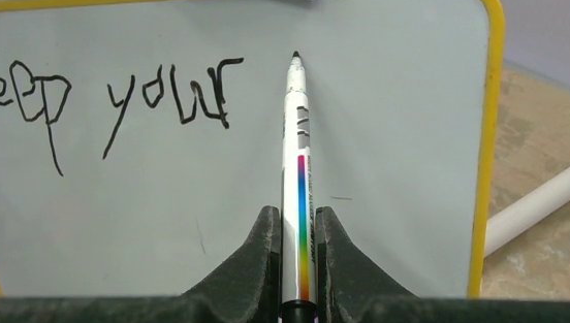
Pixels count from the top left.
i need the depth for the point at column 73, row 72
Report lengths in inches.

about 10.3 in

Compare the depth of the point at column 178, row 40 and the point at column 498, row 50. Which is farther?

the point at column 178, row 40

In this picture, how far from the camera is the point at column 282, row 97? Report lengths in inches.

about 8.9 in

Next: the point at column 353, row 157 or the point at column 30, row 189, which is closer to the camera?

the point at column 353, row 157

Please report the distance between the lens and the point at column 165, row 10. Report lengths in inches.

about 9.1 in

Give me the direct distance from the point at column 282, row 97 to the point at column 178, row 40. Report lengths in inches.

about 2.4 in

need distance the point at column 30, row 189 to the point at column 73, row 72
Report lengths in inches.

about 3.8 in

